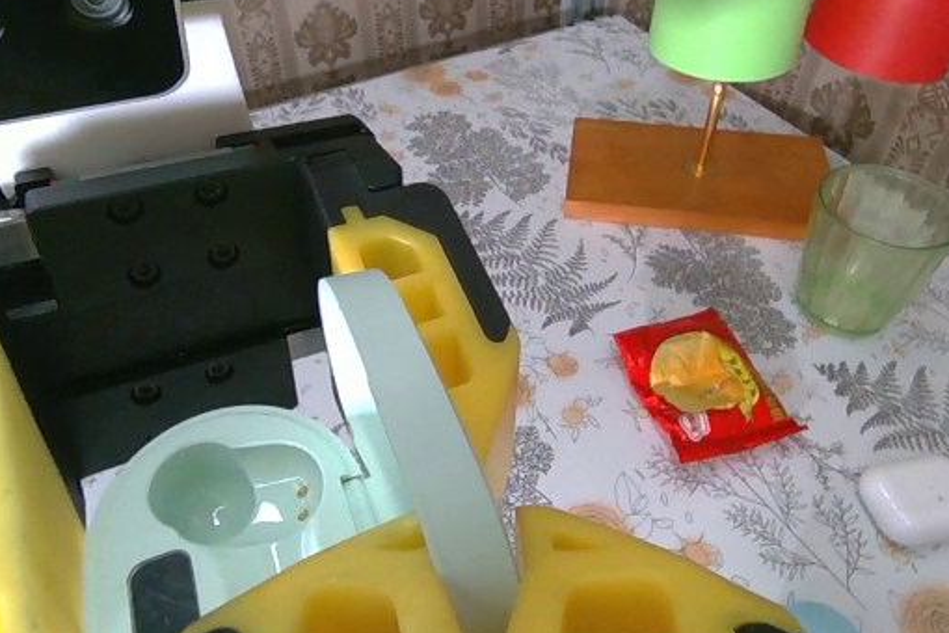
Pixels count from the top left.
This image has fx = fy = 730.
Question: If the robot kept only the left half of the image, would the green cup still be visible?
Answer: no

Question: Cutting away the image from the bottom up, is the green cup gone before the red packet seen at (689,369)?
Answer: no

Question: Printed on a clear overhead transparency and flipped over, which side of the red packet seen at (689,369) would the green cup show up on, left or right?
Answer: left

